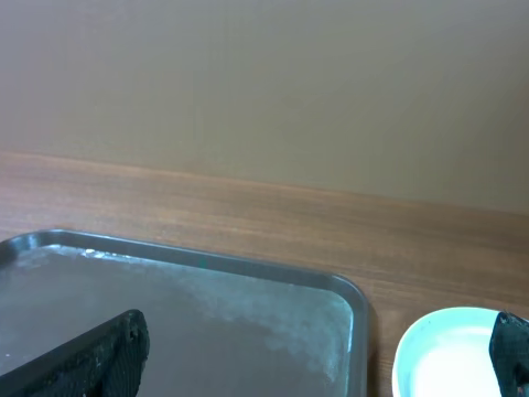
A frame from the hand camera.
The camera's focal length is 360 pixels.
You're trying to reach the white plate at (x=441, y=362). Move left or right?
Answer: right
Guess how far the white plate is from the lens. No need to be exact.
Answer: 12 inches
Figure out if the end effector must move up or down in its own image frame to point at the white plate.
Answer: down
